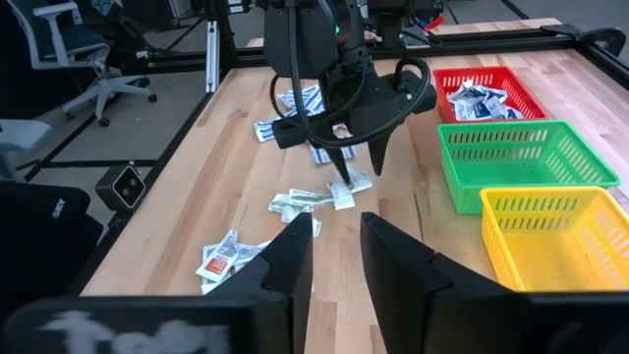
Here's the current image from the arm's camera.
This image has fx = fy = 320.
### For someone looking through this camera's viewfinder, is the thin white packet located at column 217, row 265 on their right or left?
left

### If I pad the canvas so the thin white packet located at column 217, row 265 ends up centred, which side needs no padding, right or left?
right

